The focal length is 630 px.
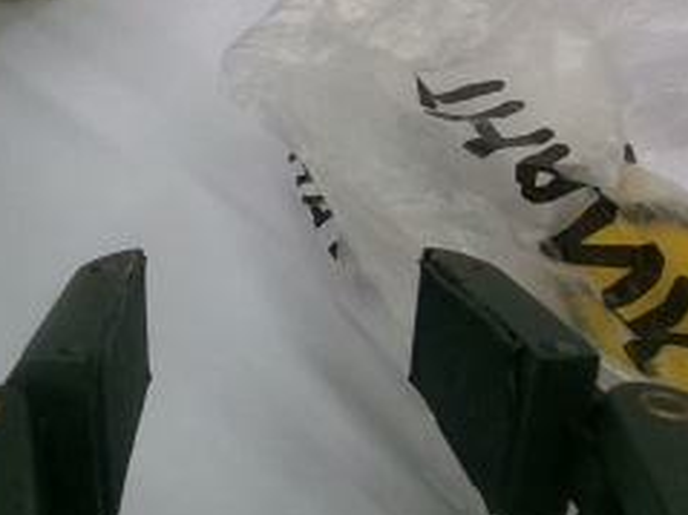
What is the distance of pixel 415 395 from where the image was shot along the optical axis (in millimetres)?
158

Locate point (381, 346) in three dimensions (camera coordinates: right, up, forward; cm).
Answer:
(0.9, -2.3, 16.6)

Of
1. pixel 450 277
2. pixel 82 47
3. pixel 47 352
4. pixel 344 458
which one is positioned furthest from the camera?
pixel 82 47

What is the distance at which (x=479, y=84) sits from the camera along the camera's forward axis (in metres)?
0.184

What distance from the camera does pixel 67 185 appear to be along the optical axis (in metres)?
0.204

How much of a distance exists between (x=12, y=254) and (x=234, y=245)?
0.073 meters

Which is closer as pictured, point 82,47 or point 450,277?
point 450,277

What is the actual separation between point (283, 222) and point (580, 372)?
127 mm

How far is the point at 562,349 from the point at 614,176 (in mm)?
89

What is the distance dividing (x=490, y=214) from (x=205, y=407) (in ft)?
0.297

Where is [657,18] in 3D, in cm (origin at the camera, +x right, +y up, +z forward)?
(9.8, 7.6, 21.9)

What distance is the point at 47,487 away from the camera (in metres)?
0.069

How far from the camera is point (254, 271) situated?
18.1 centimetres

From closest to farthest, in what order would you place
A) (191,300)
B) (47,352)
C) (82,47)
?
(47,352), (191,300), (82,47)

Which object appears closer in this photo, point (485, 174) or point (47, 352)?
point (47, 352)

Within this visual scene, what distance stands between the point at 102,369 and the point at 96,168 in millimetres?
155

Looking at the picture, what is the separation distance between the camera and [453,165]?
0.177 m

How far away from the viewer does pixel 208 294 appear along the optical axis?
6.99 inches

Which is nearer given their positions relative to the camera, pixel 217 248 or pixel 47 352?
pixel 47 352

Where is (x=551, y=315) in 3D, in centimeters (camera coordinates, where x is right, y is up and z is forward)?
(2.6, -0.8, 8.5)

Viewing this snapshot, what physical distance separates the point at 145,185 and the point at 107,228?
20 mm

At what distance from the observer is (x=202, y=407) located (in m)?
0.158

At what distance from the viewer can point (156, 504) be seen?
0.144 m
